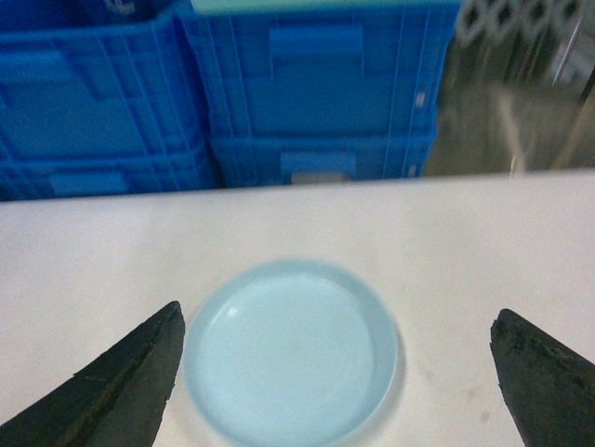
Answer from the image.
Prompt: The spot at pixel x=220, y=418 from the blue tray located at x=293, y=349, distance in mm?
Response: ~82 millimetres

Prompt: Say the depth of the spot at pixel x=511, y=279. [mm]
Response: ~385 millimetres

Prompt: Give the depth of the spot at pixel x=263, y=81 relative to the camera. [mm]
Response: ~459 millimetres

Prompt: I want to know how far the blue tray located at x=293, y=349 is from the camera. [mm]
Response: ~339 millimetres

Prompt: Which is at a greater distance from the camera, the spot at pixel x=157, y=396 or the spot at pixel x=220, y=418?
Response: the spot at pixel x=220, y=418

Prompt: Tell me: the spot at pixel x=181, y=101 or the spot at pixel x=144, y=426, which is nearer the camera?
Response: the spot at pixel x=144, y=426

